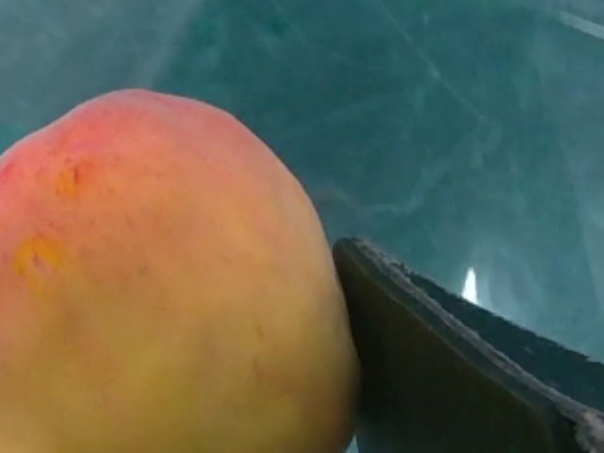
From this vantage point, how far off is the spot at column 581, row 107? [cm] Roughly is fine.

Roughly 26cm.

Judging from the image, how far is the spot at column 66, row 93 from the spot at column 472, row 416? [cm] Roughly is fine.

Looks like 20cm.

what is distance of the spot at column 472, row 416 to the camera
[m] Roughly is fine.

0.10m, roughly.

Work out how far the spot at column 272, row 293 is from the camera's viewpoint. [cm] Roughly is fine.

The spot at column 272, row 293 sits about 11cm away.

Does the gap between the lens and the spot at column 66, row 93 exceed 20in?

no

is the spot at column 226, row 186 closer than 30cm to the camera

yes

